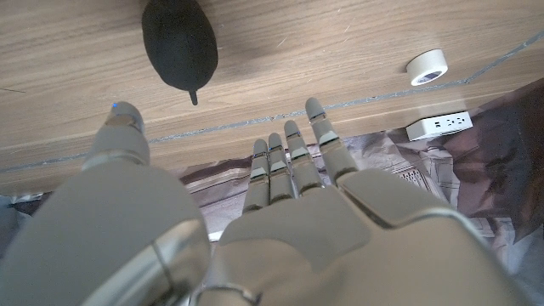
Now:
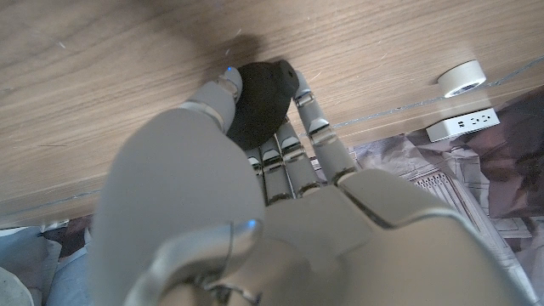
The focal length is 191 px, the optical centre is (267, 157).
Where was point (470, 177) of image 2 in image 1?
[443, 177]
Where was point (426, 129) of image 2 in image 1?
[405, 128]
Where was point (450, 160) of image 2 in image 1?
[426, 159]
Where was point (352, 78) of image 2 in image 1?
[319, 52]
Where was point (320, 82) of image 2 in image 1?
[287, 52]
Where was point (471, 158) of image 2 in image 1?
[445, 159]
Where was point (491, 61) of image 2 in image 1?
[455, 53]
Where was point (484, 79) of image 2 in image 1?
[445, 68]
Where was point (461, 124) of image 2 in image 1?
[437, 124]
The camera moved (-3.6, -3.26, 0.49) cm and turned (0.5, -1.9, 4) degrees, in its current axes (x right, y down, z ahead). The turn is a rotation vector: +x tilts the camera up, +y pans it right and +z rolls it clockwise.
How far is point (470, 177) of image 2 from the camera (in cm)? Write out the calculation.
Same point in image 1: (443, 177)
Lens distortion: small
Corrected for the turn = (443, 177) rotated by (-0.5, 1.9, -4) degrees = (456, 166)
Parallax in x = 456 - 470 = -14 px
Pixels from centre = 456 - 267 = 189 px
Depth = (focal length × move right - pixels from centre × move ahead) / parallax = (191 × (-3.6) - 189 × 0.49) / (-14) = (-687.6 - 92.61) / (-14) = -780.21 / (-14) = 55.7 cm
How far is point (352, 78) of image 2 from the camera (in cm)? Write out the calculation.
Same point in image 1: (319, 52)
Lens distortion: small, but non-square pixels can throw off triangulation
Depth ≈ 21.4 cm
